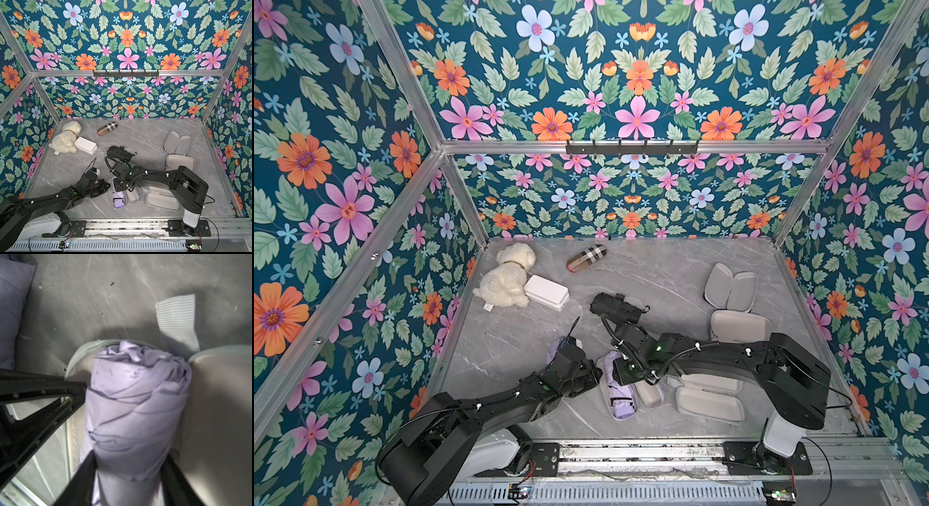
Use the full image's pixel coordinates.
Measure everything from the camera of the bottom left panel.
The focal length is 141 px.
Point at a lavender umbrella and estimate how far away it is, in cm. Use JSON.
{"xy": [136, 402], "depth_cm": 7.3}
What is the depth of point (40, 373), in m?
0.152
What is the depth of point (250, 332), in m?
0.090
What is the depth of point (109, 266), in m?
0.112
